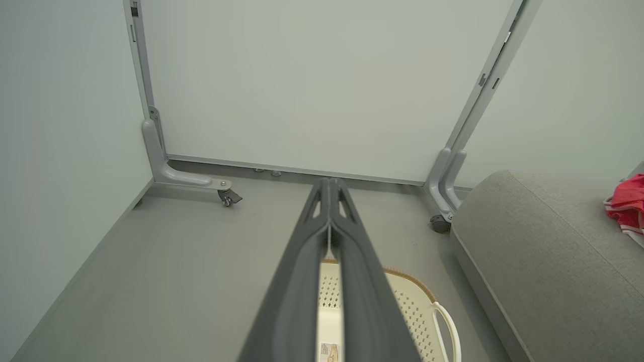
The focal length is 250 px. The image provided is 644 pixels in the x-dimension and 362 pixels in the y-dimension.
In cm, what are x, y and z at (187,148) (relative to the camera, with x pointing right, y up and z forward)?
(-42.7, 8.2, 77.6)

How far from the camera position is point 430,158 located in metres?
0.884

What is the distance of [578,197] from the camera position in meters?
0.477

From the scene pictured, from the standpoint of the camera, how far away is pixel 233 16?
0.592 metres

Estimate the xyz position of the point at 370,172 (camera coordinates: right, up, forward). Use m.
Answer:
(0.174, 0.005, 0.895)

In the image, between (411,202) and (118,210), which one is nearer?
(118,210)

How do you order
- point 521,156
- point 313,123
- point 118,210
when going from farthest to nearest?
point 521,156 > point 313,123 > point 118,210

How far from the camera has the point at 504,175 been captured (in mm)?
586

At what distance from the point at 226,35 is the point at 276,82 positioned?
0.542ft

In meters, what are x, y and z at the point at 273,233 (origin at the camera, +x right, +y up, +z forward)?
(-0.139, -0.170, 0.705)

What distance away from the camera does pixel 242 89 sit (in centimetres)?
69.1

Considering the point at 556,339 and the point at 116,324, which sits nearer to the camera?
the point at 556,339

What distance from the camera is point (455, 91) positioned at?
753mm

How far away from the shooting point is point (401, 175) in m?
0.917

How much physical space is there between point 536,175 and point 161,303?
87.5 centimetres

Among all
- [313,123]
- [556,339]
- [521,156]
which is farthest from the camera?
[521,156]

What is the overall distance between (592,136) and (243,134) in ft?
4.211

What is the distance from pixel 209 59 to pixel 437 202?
2.750ft

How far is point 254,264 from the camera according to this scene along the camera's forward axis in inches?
24.21

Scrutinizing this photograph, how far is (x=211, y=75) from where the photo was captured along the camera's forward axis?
662 mm

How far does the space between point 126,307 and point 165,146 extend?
0.467m

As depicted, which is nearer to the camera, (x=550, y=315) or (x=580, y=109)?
(x=550, y=315)

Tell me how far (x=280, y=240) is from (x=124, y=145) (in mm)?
438
